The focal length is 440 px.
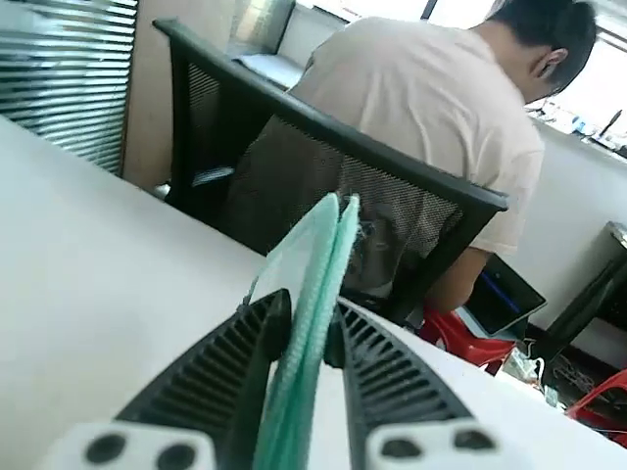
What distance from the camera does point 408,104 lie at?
632 mm

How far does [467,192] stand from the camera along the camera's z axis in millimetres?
566

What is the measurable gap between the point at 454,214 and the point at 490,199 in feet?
0.177

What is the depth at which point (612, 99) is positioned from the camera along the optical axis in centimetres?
200.1

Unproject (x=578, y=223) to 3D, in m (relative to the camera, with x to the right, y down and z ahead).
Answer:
(1.210, -0.056, 2.104)

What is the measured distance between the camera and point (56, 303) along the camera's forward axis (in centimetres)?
35.9

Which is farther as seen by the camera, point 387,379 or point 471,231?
point 471,231

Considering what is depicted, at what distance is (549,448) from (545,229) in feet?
6.120

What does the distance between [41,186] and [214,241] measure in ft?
0.619

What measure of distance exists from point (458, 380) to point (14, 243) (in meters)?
0.476

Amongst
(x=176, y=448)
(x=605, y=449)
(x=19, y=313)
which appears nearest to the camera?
(x=176, y=448)

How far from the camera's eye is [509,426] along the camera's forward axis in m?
0.485

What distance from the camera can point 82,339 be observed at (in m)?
0.342

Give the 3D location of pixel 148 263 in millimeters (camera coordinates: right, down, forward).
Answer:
(-176, 29, 447)

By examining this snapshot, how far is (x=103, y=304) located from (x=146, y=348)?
0.058 metres

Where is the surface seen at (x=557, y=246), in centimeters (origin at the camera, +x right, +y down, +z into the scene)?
(113.4, 5.2, 214.4)

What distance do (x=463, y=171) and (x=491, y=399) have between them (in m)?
0.303

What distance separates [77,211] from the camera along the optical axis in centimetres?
46.7

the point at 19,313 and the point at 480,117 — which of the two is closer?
the point at 19,313

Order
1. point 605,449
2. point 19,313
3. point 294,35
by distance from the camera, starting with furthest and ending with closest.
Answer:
point 294,35, point 605,449, point 19,313

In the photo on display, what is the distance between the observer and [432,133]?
626 millimetres

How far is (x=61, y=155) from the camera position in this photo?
0.541 meters

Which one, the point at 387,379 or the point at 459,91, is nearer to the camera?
the point at 387,379
